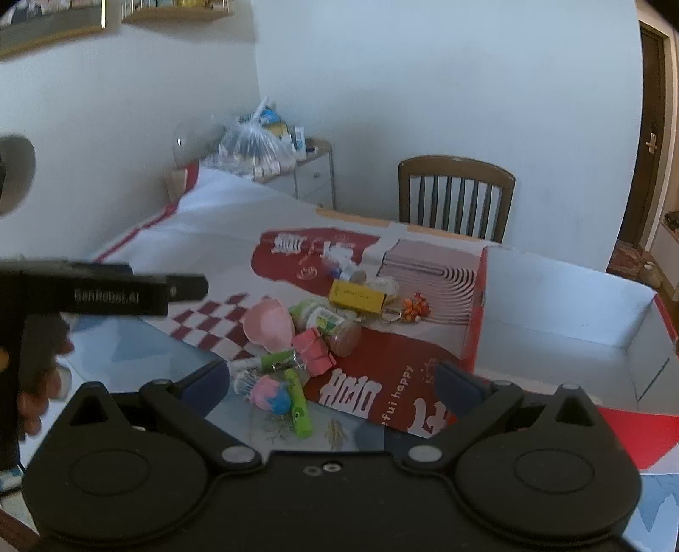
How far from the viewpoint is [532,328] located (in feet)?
1.245

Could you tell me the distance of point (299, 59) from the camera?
107.4 cm

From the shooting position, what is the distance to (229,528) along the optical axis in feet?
0.121

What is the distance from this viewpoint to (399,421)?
298 millimetres

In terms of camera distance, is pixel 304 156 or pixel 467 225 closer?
pixel 304 156

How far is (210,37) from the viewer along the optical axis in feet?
2.847

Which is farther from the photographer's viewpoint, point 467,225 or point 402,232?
point 467,225

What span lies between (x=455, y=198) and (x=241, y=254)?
0.918 m

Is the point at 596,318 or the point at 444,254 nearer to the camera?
the point at 596,318

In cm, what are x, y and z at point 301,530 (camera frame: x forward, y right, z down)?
(3.8, -0.5, 3.7)

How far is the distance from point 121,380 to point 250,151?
32.17 inches

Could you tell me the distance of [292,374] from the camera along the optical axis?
34.1 cm

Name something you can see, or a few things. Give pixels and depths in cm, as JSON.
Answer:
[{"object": "pink heart dish", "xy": [268, 325], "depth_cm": 38.9}, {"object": "green-labelled jar", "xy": [328, 322], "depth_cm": 36.7}, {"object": "green marker", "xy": [264, 361], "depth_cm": 35.6}, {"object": "red open box", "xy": [565, 305], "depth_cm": 34.1}, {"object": "yellow box", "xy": [358, 296], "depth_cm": 41.0}]

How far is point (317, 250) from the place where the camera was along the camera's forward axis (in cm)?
57.1

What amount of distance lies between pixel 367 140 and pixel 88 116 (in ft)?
3.401

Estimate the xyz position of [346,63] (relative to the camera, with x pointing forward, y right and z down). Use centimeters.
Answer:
(102.2, 5.1, -89.8)

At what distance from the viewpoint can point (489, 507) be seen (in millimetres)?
39

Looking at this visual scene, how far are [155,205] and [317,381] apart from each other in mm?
906
